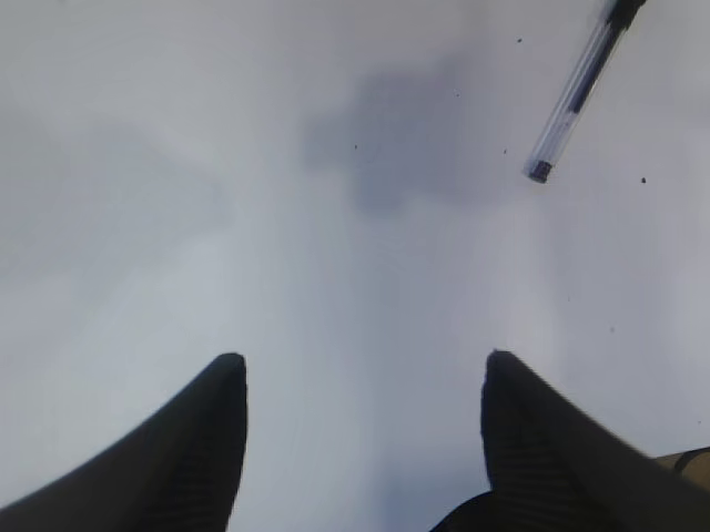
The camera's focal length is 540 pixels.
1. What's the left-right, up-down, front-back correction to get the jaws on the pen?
Right by 0.119 m, then up by 0.075 m, then forward by 0.185 m.
